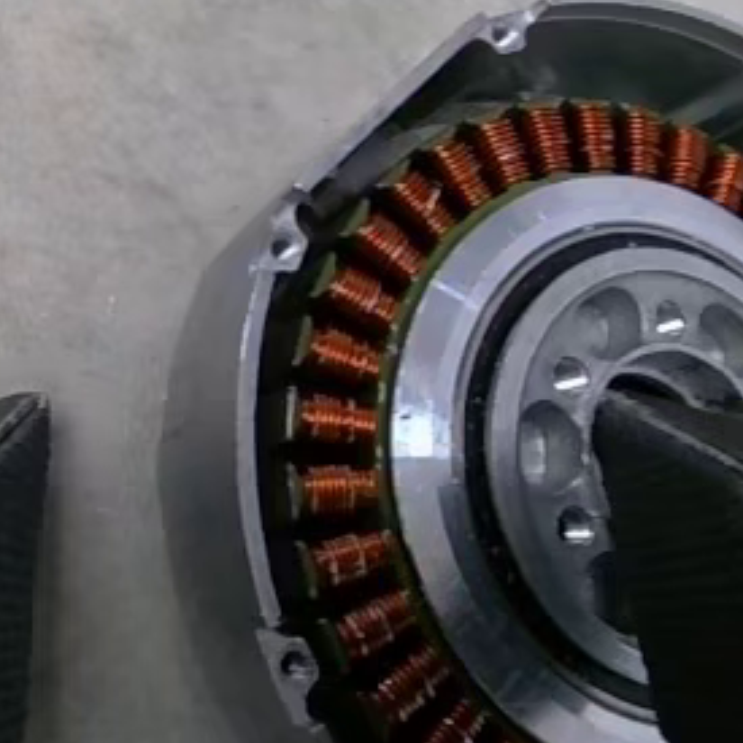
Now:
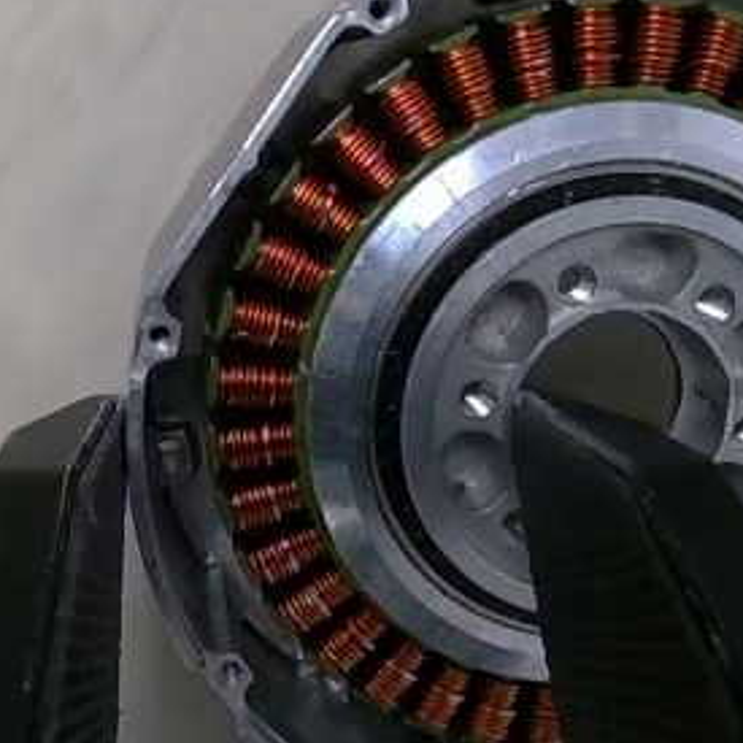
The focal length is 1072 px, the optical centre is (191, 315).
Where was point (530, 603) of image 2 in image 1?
on the gripper
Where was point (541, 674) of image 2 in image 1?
on the gripper
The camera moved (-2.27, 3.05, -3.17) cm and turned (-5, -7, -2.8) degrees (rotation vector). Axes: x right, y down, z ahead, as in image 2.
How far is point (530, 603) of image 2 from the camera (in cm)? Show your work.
Match in image 1: it moves with the camera, so can't triangulate
Depth by eye ≈ 10.4 cm
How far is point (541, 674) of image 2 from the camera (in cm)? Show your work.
Match in image 1: it moves with the camera, so can't triangulate
Depth by eye ≈ 10.4 cm
